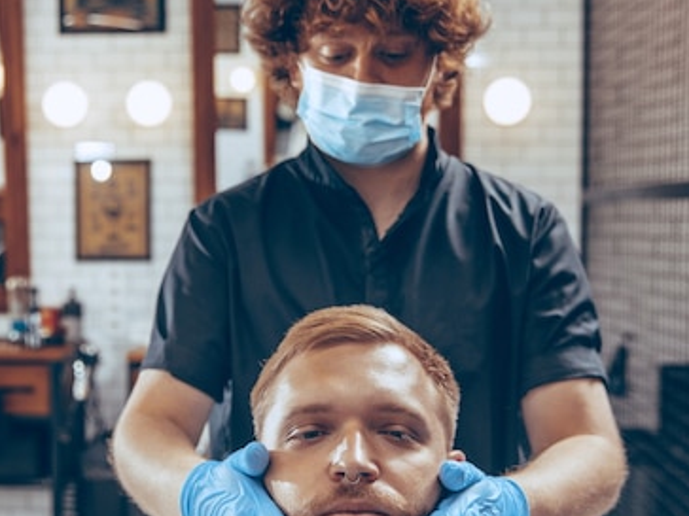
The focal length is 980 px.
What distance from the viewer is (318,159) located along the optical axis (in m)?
1.60

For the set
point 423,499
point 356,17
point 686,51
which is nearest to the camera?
point 423,499

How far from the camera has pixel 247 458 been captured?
1.13 metres

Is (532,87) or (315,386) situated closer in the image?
(315,386)

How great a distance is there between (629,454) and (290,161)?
96.0 inches

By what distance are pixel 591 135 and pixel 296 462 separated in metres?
3.23

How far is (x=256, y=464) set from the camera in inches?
44.7

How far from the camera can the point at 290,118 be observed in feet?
13.1

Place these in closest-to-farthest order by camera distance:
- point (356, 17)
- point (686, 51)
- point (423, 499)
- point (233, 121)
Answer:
point (423, 499), point (356, 17), point (686, 51), point (233, 121)

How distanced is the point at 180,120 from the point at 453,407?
2.98m

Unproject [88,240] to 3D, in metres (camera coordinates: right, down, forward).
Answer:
(-1.10, -0.07, 4.11)

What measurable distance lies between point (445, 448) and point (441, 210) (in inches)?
16.3

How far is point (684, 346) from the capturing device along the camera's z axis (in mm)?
3570

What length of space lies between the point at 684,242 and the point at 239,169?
1.74 m

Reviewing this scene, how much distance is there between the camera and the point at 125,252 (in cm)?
412

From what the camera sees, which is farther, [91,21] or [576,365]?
[91,21]

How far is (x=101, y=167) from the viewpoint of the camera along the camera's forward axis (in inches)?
161

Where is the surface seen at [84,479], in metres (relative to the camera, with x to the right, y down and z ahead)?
(-1.04, 0.89, 3.81)

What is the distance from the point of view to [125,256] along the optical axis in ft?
13.5

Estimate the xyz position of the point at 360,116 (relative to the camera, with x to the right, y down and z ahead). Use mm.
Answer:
(24, -216, 1506)

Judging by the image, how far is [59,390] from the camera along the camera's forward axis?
12.1ft

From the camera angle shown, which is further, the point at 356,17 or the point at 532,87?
the point at 532,87

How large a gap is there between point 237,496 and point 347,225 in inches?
22.0
